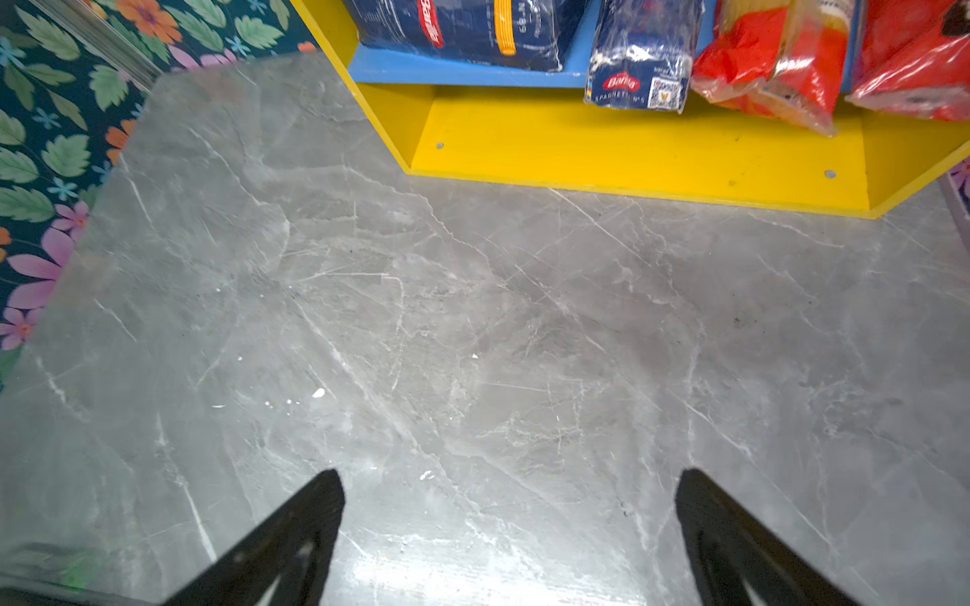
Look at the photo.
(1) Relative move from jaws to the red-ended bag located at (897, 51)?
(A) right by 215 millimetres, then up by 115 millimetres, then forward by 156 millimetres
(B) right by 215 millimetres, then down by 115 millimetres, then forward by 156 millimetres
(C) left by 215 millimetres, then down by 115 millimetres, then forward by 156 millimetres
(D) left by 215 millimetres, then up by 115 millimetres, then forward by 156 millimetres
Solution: (A) right by 215 millimetres, then up by 115 millimetres, then forward by 156 millimetres
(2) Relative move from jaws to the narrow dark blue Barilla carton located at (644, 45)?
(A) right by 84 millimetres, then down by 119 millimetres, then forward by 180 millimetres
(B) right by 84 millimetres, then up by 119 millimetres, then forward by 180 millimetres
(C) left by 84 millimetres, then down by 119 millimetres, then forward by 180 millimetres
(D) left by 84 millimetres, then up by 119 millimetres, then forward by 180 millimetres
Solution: (B) right by 84 millimetres, then up by 119 millimetres, then forward by 180 millimetres
